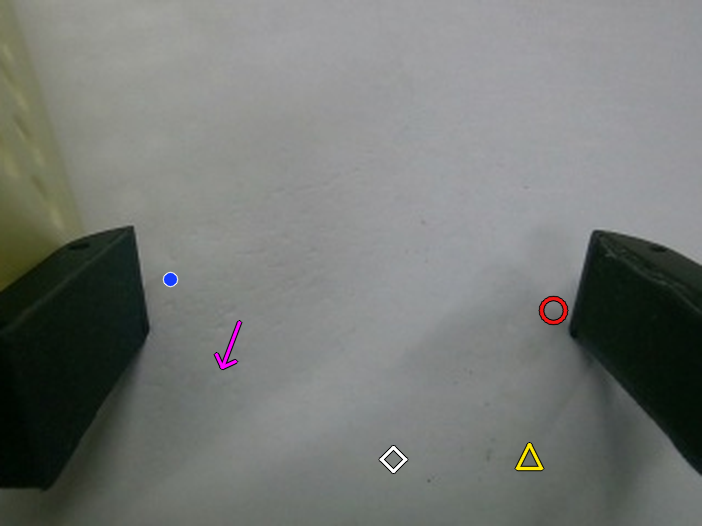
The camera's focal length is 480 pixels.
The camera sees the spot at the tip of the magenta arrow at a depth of 9 cm.
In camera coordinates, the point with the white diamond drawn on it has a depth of 9 cm.
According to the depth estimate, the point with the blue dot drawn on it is 10 cm from the camera.
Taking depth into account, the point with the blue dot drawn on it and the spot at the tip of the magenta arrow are 2 cm apart.
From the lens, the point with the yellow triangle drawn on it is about 9 cm away.
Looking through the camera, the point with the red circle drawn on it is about 10 cm away.
